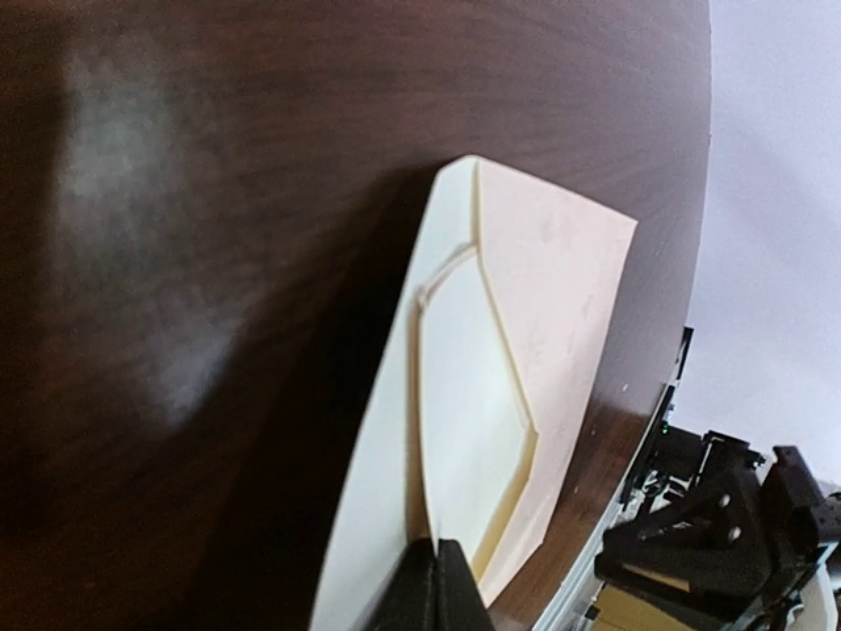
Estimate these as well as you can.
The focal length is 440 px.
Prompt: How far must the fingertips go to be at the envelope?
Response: ~4.2 cm

